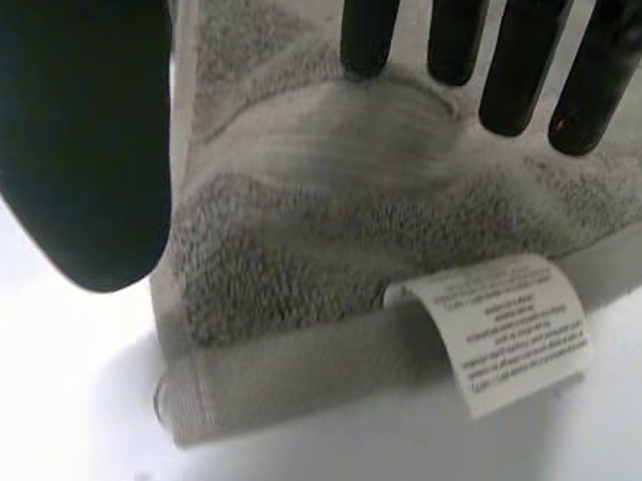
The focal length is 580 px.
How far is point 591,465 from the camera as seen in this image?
5.82 inches

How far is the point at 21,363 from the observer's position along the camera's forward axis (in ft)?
0.504

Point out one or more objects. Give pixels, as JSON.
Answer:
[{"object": "towel", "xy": [340, 228]}, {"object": "white label", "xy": [507, 333]}]

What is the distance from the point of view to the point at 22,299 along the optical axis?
0.545ft

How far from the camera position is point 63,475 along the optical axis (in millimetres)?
137

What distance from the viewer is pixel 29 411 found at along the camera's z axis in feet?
0.477

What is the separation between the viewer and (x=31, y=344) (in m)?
0.157

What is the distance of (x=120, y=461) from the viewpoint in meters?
0.140
